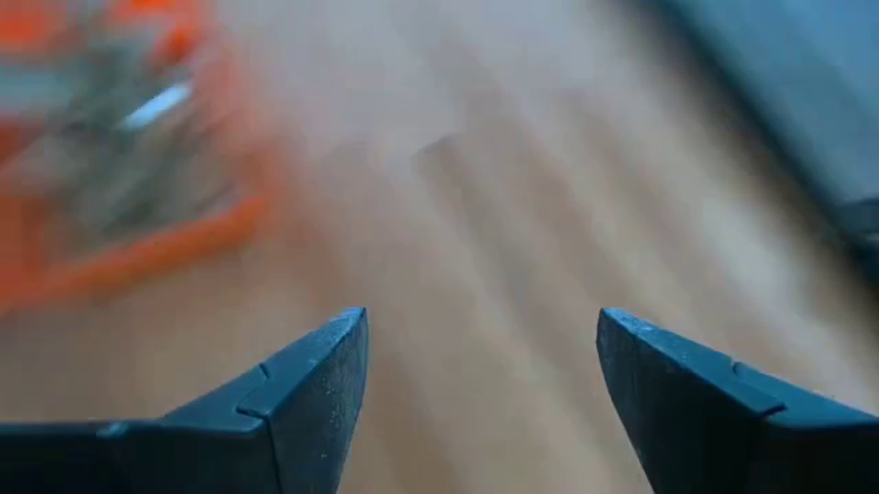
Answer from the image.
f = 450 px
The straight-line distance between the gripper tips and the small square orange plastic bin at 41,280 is 8.0 in.
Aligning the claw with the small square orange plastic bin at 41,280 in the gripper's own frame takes 7.3 in to the left and 1.0 in down.
